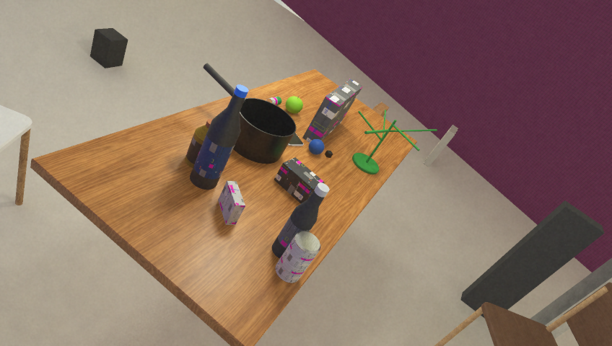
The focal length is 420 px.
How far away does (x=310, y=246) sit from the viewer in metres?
0.946

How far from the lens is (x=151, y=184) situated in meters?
1.039

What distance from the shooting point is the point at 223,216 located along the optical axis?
3.499ft

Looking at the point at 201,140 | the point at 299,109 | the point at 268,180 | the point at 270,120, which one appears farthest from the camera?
the point at 299,109

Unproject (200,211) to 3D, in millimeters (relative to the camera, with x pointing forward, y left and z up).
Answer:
(1047, 264, -97)

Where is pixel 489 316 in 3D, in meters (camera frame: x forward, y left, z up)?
(1.968, -0.868, -0.677)

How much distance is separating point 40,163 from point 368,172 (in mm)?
1051

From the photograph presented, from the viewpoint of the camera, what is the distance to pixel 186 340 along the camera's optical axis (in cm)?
170.7

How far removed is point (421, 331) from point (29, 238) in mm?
2002

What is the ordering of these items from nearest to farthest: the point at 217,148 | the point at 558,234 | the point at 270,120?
the point at 217,148 < the point at 270,120 < the point at 558,234

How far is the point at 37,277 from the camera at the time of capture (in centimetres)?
162.9

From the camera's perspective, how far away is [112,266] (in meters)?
1.805

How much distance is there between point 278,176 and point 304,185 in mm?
94

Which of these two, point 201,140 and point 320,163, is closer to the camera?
point 201,140

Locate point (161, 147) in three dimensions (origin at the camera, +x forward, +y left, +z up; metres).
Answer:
(1.161, 0.404, 0.071)

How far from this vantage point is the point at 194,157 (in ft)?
3.725

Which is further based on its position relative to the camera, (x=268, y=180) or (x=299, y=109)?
(x=299, y=109)

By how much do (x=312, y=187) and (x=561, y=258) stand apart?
6.159 feet

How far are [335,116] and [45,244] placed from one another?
132.1cm

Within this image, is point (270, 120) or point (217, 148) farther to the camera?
point (270, 120)

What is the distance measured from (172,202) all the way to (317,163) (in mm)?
589

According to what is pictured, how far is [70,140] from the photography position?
7.351ft

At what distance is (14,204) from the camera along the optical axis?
1.816 m
